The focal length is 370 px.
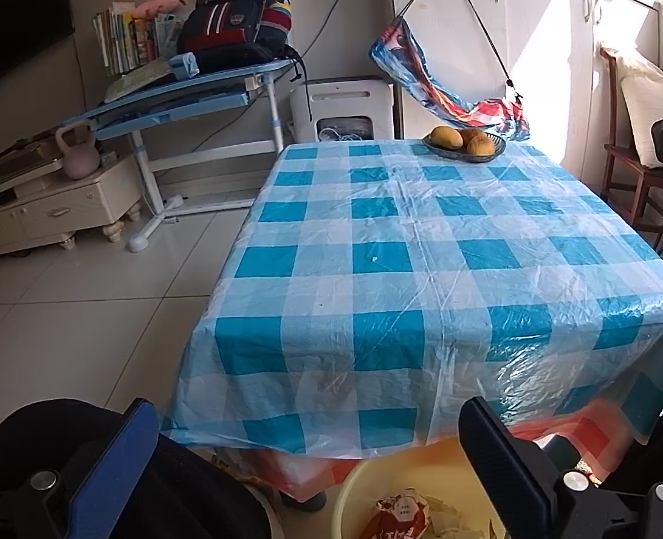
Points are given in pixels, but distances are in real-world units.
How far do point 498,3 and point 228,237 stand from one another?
131.1 centimetres

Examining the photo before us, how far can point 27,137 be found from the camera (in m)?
1.476

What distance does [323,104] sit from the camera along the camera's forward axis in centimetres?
122.5

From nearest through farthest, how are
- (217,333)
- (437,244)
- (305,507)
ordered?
1. (217,333)
2. (437,244)
3. (305,507)

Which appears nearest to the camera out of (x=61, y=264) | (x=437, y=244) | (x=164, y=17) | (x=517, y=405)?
(x=517, y=405)

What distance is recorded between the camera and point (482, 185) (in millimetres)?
496

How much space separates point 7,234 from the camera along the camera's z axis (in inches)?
54.89

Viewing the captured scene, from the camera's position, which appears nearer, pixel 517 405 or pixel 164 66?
pixel 517 405

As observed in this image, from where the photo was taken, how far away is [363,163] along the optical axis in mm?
583

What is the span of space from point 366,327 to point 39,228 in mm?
1791

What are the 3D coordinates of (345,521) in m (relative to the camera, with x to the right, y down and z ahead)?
(0.018, 0.255, 0.320)

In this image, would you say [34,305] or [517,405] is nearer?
[517,405]

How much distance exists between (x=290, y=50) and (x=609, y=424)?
126.1 cm

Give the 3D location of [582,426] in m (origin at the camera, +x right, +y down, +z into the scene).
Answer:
(0.322, 0.189, 0.365)

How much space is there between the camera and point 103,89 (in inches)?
54.15

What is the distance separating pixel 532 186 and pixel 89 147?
5.093ft

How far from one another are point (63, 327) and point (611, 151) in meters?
2.115

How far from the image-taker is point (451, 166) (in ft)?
1.826

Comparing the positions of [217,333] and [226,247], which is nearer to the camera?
[217,333]

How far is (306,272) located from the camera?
0.346 meters

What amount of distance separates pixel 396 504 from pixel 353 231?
35.9 cm

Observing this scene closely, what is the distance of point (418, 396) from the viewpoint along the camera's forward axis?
0.308 m

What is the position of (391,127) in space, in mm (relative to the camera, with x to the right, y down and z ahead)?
(217, -506, 1257)
